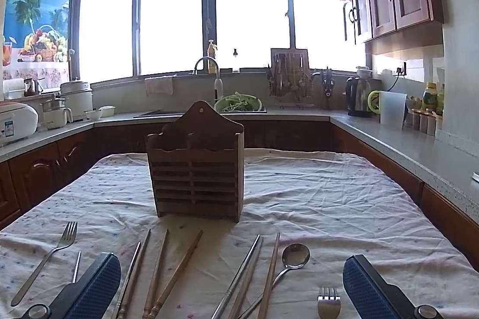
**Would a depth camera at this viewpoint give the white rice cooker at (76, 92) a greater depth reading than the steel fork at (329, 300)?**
yes

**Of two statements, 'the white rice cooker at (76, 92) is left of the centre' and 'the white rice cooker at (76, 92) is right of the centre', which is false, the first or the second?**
the second

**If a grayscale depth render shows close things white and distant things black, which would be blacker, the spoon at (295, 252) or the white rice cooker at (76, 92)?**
the white rice cooker

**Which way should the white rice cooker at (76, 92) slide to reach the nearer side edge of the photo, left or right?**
left

